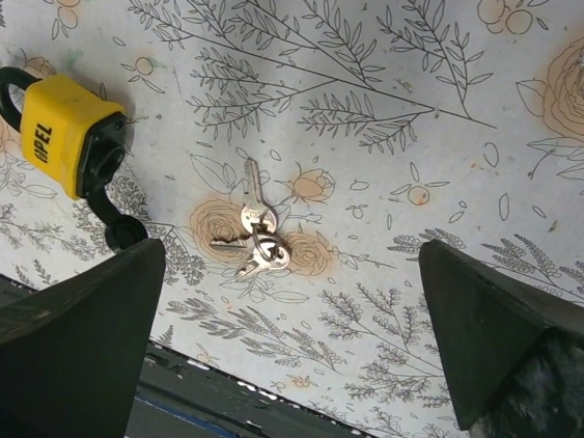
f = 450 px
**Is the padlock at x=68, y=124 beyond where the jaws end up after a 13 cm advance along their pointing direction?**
no

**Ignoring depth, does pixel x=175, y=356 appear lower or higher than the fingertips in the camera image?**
In the camera image, pixel x=175, y=356 appears lower than the fingertips.

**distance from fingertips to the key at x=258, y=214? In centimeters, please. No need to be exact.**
Distance is 7 cm.

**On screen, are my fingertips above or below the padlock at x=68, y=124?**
In the shot, the fingertips are below the padlock at x=68, y=124.

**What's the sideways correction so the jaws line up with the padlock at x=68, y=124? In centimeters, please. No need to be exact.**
9 cm to the left, more or less.

